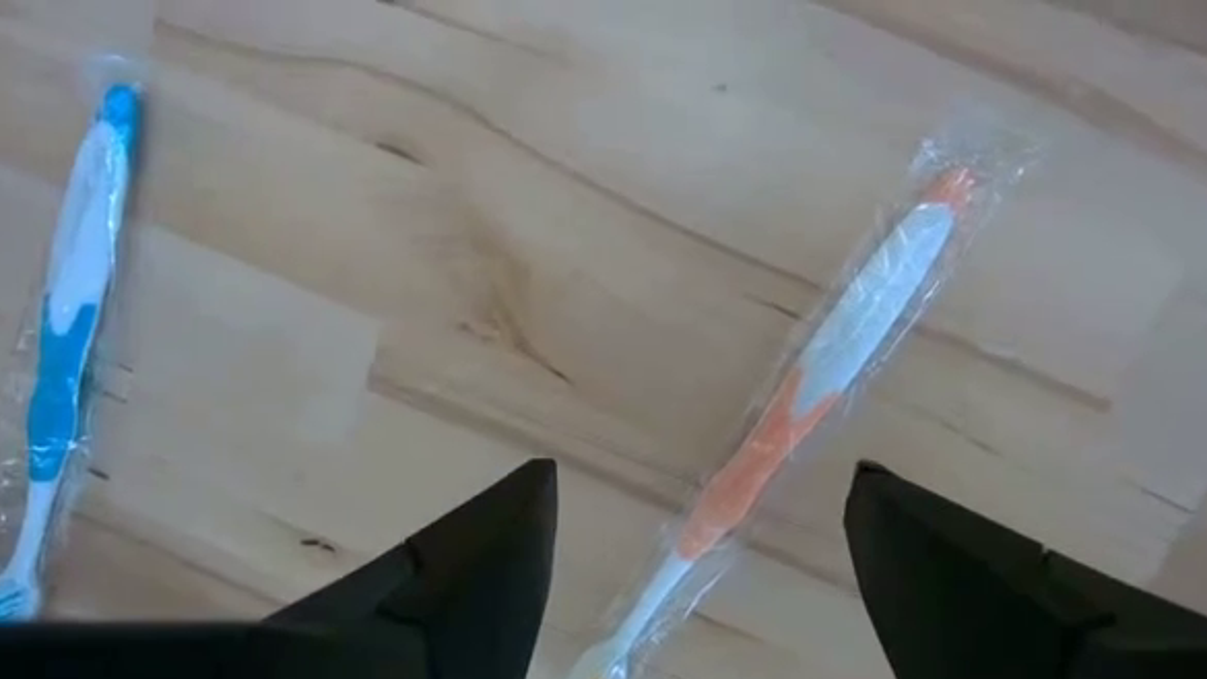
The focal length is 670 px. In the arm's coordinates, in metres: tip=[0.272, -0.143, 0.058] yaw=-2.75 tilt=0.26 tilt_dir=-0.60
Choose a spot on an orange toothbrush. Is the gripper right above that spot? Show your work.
Orange toothbrush: pixel (807, 413)
Spot straight below the gripper: (717, 405)
Gap right in the image ≈ 0.023 m
Gap up in the image ≈ -0.001 m
Image right, in the arm's axes = (cos(yaw), sin(yaw)) = (cos(-2.75), sin(-2.75)) = (-0.924, -0.382)
Image up, in the arm's axes = (-sin(yaw), cos(yaw)) = (0.382, -0.924)
Move = gap right * image right + gap up * image up = 0.023 * (-0.924, -0.382) + (-0.001) * (0.382, -0.924) = (-0.022, -0.008) m
New position = tip + move = (0.272, -0.143) + (-0.022, -0.008) = (0.250, -0.151) m
Length of the move = sqrt((-0.022)^2 + (-0.008)^2) = 0.023 m
Lined up (within 0.02 m)? 0.023 >= 0.02, so no
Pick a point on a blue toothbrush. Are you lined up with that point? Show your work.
Blue toothbrush: pixel (62, 353)
Spot straight below the gripper: (717, 405)
Gap right in the image ≈ -0.193 m
Gap up in the image ≈ 0.012 m
Image right, in the arm's axes = (cos(yaw), sin(yaw)) = (cos(-2.75), sin(-2.75)) = (-0.924, -0.382)
Image up, in the arm's axes = (-sin(yaw), cos(yaw)) = (0.382, -0.924)
Move = gap right * image right + gap up * image up = -0.193 * (-0.924, -0.382) + 0.012 * (0.382, -0.924) = (0.183, 0.063) m
New position = tip + move = (0.272, -0.143) + (0.183, 0.063) = (0.455, -0.080) m
Length of the move = sqrt(0.183^2 + 0.063^2) = 0.194 m
Lined up (within 0.02 m)? 0.194 >= 0.02, so no
